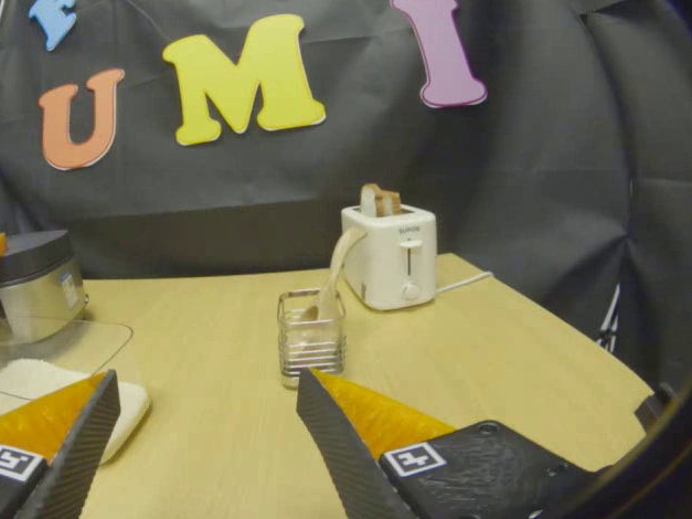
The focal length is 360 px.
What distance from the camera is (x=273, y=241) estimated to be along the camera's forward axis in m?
0.795

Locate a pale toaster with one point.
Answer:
(395,256)

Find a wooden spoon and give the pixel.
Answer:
(329, 275)

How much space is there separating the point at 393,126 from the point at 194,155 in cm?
44.8

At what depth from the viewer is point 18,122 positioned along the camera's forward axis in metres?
0.685

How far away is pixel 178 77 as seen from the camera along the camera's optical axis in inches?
27.47

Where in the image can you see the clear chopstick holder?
(309, 336)

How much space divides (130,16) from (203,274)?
837 millimetres

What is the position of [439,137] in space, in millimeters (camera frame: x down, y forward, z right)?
(-280, 729, 220)

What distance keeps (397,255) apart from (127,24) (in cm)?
93.9

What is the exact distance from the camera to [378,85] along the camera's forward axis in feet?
2.280

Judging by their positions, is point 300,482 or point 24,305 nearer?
point 300,482

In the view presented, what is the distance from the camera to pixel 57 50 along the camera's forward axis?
655 millimetres

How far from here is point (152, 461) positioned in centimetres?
24.9

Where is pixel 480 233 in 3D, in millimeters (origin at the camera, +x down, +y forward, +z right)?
(-60, 797, 316)

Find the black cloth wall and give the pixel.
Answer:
[559,179]

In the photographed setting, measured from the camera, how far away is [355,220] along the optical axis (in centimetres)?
61.5

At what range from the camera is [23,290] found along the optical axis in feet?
1.165

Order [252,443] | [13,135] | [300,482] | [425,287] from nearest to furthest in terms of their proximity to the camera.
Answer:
[300,482] < [252,443] < [425,287] < [13,135]

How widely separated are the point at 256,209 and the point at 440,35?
0.620 metres

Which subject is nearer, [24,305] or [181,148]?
[24,305]
